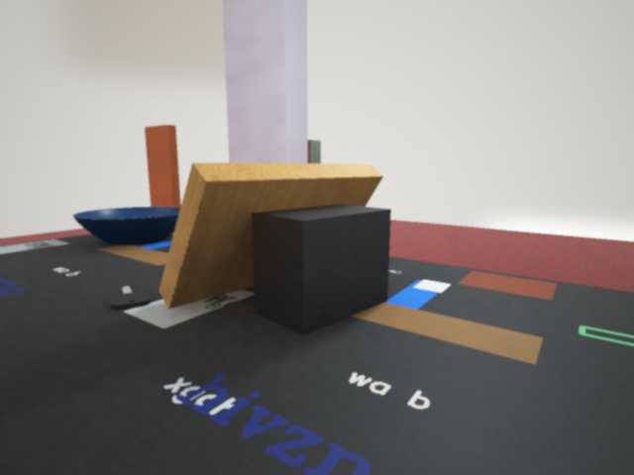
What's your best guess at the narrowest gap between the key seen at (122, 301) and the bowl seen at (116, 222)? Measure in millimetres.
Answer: 163 millimetres
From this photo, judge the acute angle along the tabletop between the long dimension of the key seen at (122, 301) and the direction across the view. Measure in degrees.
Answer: 60 deg
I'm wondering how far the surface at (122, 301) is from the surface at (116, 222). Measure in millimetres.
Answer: 206 millimetres
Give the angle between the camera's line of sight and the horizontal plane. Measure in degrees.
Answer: 11 deg
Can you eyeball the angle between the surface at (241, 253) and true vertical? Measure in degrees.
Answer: 34 deg
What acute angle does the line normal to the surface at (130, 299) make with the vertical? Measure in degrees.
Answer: 2 deg
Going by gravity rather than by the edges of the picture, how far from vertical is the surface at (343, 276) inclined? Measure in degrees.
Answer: 0 deg
